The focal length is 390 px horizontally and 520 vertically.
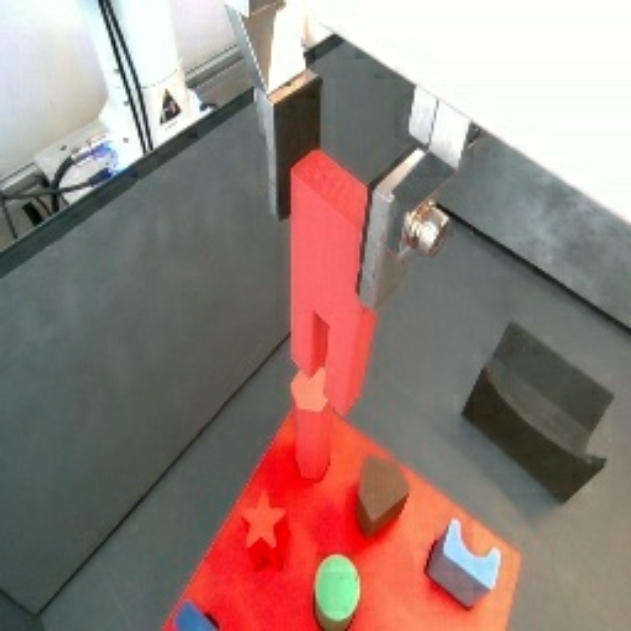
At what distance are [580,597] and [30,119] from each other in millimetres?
992

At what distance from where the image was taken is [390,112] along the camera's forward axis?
59.8cm

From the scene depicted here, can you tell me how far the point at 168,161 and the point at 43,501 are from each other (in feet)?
0.922

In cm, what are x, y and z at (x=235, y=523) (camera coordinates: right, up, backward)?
(-6.5, -13.8, -34.5)

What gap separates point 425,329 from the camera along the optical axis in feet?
1.675

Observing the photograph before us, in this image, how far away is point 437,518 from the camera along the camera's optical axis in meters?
0.346

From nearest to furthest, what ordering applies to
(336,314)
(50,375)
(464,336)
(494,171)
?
1. (336,314)
2. (50,375)
3. (464,336)
4. (494,171)

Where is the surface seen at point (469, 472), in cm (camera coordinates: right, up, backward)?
(17.6, -12.5, -41.7)

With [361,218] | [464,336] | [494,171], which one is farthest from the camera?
[494,171]

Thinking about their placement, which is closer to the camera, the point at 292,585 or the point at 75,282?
the point at 292,585

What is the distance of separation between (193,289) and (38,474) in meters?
0.197

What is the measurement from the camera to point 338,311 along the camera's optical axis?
0.163 m

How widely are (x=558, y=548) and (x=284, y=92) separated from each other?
1.387ft

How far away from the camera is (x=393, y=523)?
344 millimetres

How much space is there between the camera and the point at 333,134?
54.0 centimetres

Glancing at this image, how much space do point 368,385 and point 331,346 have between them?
0.983ft

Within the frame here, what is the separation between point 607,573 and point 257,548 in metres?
0.338

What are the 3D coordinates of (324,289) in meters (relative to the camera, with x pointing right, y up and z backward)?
(0.007, 0.009, -0.165)

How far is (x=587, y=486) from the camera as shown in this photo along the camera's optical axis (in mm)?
407

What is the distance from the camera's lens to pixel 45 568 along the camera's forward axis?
1.169ft

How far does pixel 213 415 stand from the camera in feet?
1.463

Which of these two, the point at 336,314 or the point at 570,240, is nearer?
the point at 336,314

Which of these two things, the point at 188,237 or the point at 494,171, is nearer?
the point at 188,237
